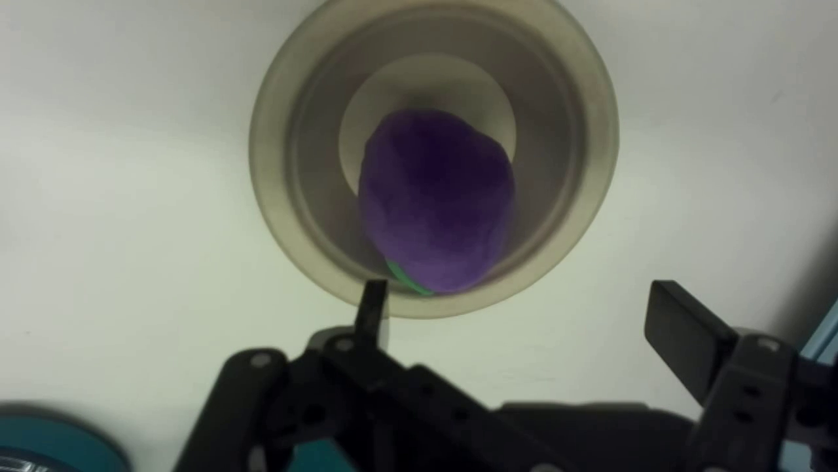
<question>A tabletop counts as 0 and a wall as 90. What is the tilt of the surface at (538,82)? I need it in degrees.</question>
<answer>61°</answer>
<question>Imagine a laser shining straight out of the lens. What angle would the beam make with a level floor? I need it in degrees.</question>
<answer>62°</answer>
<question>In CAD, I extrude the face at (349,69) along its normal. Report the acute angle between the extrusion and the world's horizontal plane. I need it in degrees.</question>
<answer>36°</answer>
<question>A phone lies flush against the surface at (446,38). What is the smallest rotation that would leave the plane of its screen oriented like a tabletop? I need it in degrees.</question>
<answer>54°</answer>
